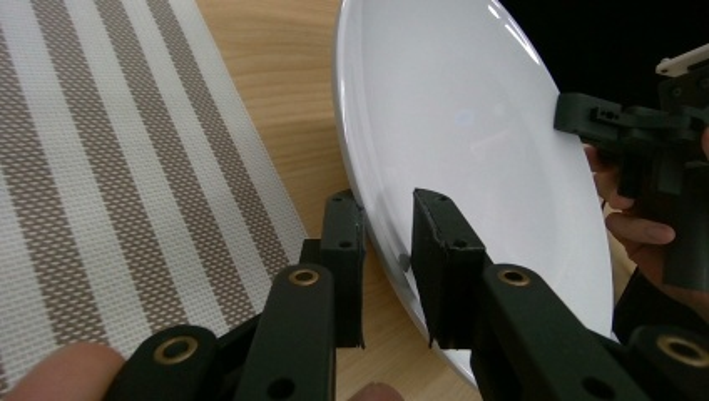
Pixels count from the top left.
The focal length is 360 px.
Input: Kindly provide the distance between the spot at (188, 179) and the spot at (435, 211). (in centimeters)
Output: It's about 10.5 centimeters.
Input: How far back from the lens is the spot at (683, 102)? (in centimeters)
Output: It's roughly 25.2 centimeters from the lens.
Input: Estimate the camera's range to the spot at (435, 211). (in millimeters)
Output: It's 90 millimeters away.
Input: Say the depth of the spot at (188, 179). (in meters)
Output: Roughly 0.146 meters.
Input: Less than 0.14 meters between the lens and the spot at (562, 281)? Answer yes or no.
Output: no
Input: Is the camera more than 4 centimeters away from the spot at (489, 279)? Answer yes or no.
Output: yes
